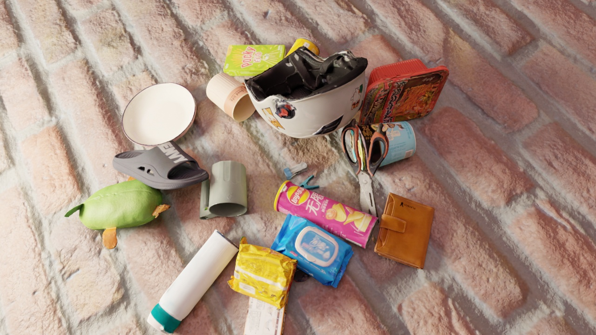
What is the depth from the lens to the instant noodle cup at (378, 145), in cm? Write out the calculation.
Opposite edges: (344, 147), (415, 147)
Actual span parallel to the image plane ≈ 15.6 cm
Apparent span = 415 − 344 = 71 px
Focal length ≈ 430 px
Distance from the camera = focal length × actual span ÷ apparent span = 430 × 15.6 ÷ 71 = 94.5 cm
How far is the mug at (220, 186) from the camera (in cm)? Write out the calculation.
Opposite edges: (223, 160), (223, 216)
Actual span parallel to the image plane ≈ 12.6 cm
Apparent span = 216 − 160 = 56 px
Distance from the camera = focal length × actual span ÷ apparent span = 430 × 12.6 ÷ 56 = 96.8 cm
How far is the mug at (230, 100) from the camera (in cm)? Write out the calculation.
Opposite edges: (211, 78), (252, 114)
Actual span parallel to the image plane ≈ 13.6 cm
Apparent span = √((252 − 211)² + (114 − 78)²) = 55 px
Distance from the camera = focal length × actual span ÷ apparent span = 430 × 13.6 ÷ 55 = 106.3 cm
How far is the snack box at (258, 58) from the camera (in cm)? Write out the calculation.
Opposite edges: (225, 58), (283, 58)
Actual span parallel to the image plane ≈ 15.3 cm
Apparent span = 283 − 225 = 58 px
Distance from the camera = focal length × actual span ÷ apparent span = 430 × 15.3 ÷ 58 = 113.4 cm
